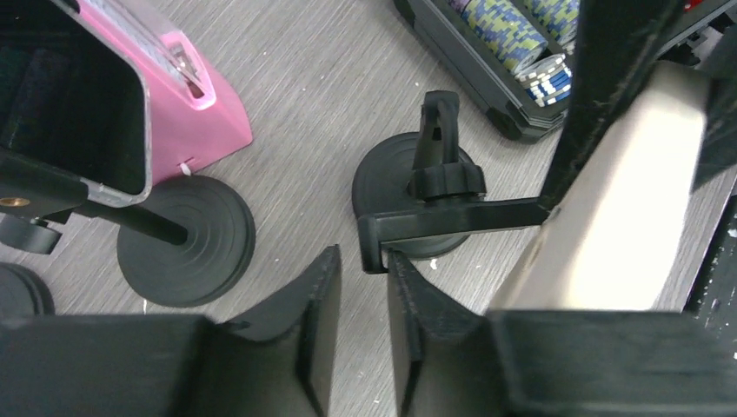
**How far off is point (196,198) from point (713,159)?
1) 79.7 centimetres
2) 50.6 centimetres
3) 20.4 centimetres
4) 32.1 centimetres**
4)

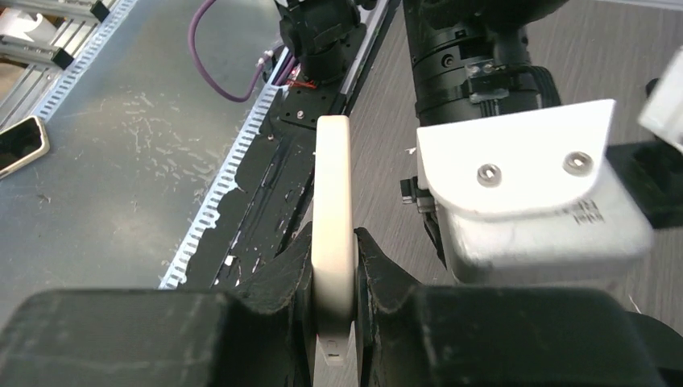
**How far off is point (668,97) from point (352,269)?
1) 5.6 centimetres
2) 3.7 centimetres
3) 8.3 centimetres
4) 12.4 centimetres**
3)

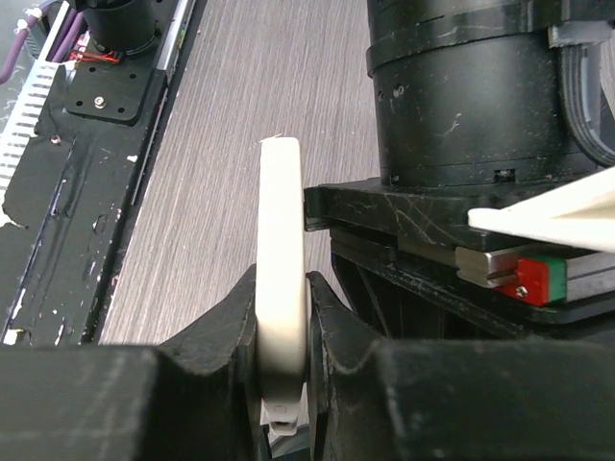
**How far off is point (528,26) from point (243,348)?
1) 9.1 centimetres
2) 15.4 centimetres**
1)

